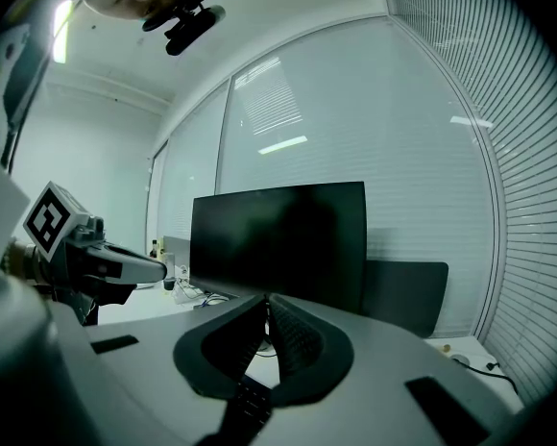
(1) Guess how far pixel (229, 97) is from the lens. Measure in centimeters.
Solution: 91.6 centimeters.
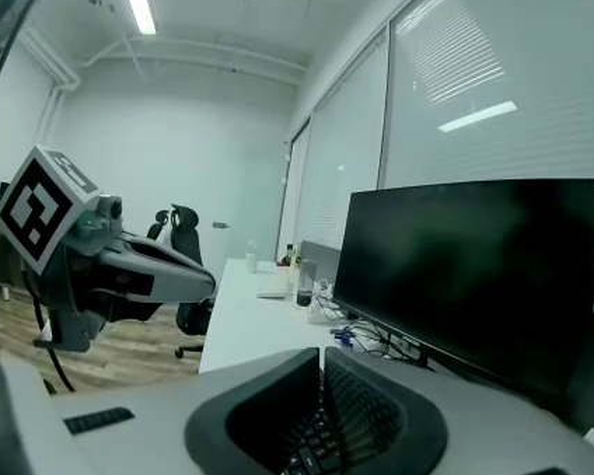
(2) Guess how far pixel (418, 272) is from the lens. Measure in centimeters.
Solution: 42.1 centimeters.
